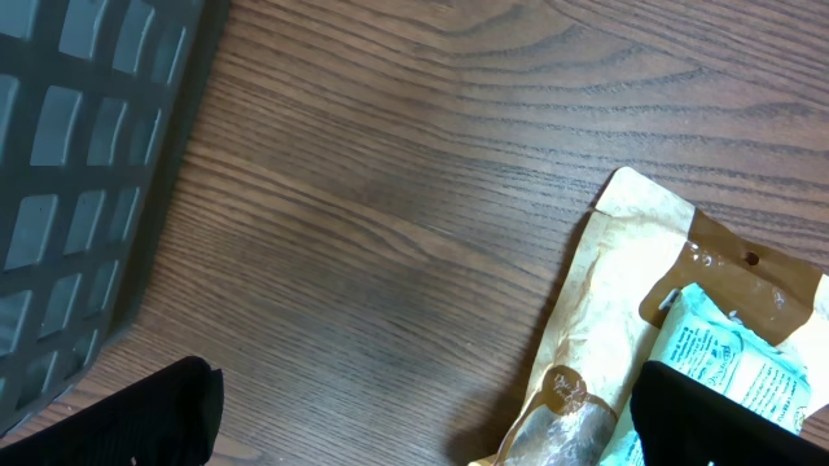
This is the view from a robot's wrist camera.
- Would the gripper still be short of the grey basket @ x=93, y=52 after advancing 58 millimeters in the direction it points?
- yep
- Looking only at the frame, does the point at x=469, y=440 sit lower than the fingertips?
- Yep.
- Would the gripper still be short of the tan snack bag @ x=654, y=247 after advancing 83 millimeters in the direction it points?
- yep
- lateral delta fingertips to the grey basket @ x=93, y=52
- It's 10.8 centimeters to the left.
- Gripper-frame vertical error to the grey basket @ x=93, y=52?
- The up/down move of the end effector in its own frame that lines it up with the grey basket @ x=93, y=52 is 6.6 centimeters up.
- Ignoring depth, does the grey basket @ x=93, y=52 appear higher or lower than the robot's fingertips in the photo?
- The grey basket @ x=93, y=52 is higher in the photo.
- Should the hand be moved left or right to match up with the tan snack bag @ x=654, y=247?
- The tan snack bag @ x=654, y=247? right.
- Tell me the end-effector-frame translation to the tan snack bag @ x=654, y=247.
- It's 11.6 centimeters to the right, 2.3 centimeters down and 11.0 centimeters forward in the gripper's frame.
